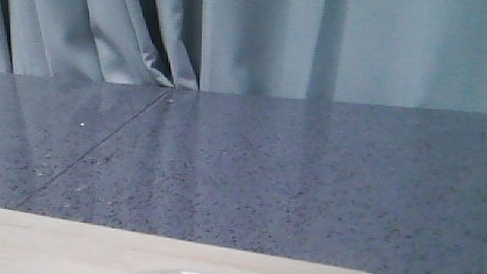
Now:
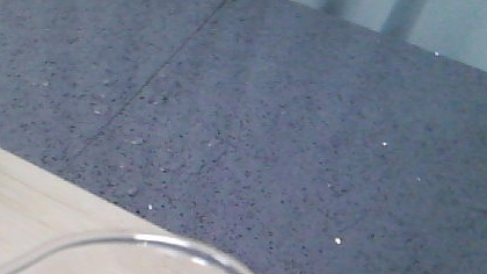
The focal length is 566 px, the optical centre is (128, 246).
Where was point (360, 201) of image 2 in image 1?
[319, 197]
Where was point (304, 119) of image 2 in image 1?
[246, 154]
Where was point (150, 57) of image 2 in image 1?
[89, 138]
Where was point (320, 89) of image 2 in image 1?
[257, 136]
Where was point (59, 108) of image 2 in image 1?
[1, 177]
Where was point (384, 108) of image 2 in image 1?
[322, 139]
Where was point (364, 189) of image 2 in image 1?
[321, 189]
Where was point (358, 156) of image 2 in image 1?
[308, 169]
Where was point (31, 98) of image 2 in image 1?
out of view
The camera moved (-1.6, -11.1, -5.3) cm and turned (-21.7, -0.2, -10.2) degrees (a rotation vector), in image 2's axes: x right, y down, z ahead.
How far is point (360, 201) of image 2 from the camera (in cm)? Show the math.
In image 1: (319, 197)
Lens distortion: small
With the camera's turn undone = (319, 197) rotated by (21.7, 0.2, 10.2) degrees = (367, 4)
Parallax in y = 4 - 201 = -197 px
Pixels from centre = 4 - 246 = -242 px
Depth = (focal length * move down - pixels from centre * move ahead) / parallax = (566 * (-11.1) - (-242) * (-5.3)) / (-197) = (-6282.6 - 1282.6) / (-197) = -7565.2 / (-197) = 38.4 cm
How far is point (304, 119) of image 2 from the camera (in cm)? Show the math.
In image 1: (246, 154)
Lens distortion: small
With the camera's turn undone = (246, 154) rotated by (21.7, 0.2, 10.2) degrees = (302, -64)
Parallax in y = -64 - 119 = -183 px
Pixels from centre = -64 - 246 = -310 px
Depth = (focal length * move down - pixels from centre * move ahead) / parallax = (566 * (-11.1) - (-310) * (-5.3)) / (-183) = (-6282.6 - 1643) / (-183) = -7925.6 / (-183) = 43.3 cm
